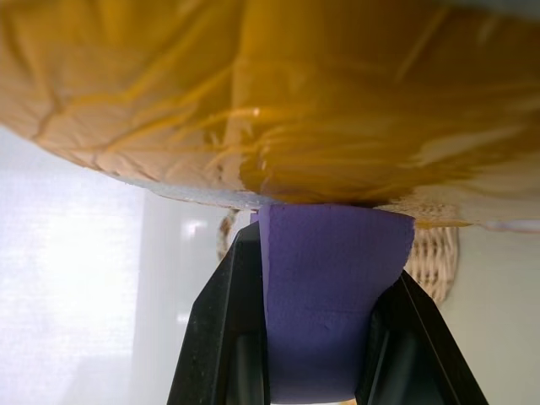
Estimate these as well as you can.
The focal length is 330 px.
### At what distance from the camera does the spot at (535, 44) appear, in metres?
Depth: 0.035 meters.

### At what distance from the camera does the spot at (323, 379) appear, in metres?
Depth: 0.068 meters.

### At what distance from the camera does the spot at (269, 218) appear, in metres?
Depth: 0.060 meters.

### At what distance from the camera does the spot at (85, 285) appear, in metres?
Depth: 0.373 meters.

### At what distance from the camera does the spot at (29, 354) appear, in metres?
Depth: 0.369 meters.

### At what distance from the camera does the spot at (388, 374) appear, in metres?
Depth: 0.063 meters.

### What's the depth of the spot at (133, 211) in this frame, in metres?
0.375 meters from the camera.

